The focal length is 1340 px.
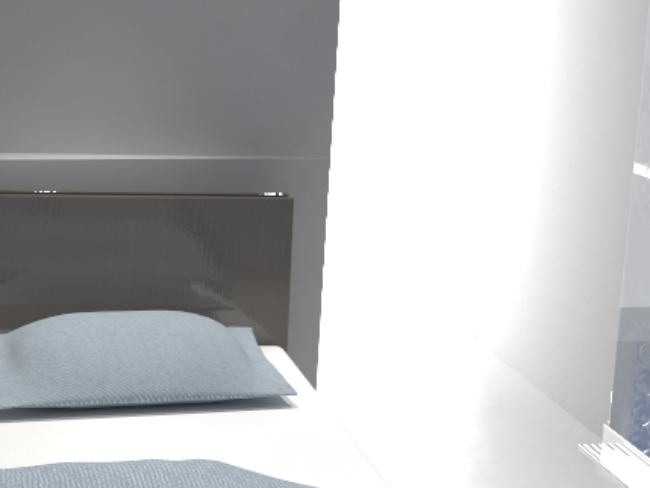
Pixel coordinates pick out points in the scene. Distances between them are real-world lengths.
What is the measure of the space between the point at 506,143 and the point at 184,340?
2.20 metres

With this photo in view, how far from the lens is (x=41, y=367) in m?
3.10

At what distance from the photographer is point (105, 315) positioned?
10.8 ft

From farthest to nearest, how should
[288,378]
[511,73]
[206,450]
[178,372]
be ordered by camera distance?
[511,73], [288,378], [178,372], [206,450]

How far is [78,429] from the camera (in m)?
3.00

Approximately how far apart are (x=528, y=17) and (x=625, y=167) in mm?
889

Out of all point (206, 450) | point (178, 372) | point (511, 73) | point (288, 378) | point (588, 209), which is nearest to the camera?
point (206, 450)

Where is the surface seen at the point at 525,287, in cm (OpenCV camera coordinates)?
(71, 15, 498)

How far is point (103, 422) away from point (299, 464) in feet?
1.54

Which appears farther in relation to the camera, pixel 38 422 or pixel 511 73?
pixel 511 73

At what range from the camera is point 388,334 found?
5.40m

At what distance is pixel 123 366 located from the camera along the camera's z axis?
123 inches

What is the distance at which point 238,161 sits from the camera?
12.5 feet

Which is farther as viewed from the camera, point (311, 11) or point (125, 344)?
point (311, 11)

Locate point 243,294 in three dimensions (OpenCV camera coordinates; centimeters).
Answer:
(-23, 14, 371)

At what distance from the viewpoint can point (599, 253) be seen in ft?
14.6

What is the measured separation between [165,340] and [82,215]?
1.66 feet

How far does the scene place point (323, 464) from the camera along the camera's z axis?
2.93 m

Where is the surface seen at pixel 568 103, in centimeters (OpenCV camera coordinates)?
(82, -47, 462)

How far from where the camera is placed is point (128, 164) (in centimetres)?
370

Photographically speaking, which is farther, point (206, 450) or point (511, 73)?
point (511, 73)

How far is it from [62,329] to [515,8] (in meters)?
2.49

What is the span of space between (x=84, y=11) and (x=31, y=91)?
0.27m
